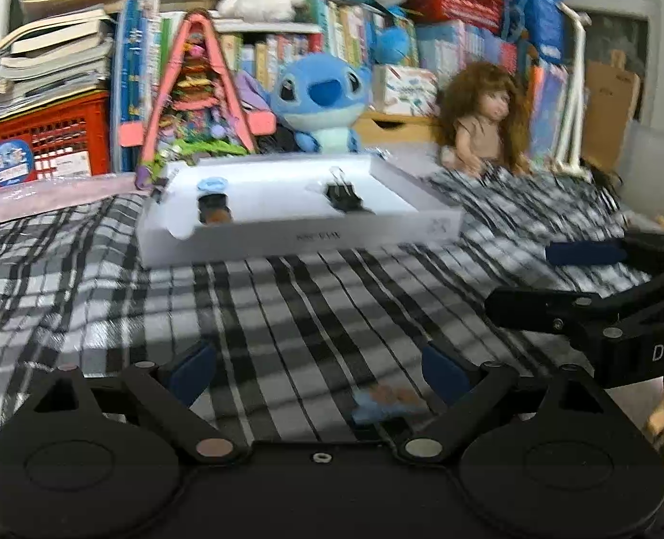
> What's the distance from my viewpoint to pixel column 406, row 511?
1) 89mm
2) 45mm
2
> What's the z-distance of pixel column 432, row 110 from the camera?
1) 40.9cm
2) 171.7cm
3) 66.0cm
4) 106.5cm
3
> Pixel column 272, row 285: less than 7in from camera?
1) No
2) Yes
1
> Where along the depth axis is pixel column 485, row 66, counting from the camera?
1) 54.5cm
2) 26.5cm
1
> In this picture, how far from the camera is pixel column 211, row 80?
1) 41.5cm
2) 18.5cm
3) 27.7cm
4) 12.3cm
1
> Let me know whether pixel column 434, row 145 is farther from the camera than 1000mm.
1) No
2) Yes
1
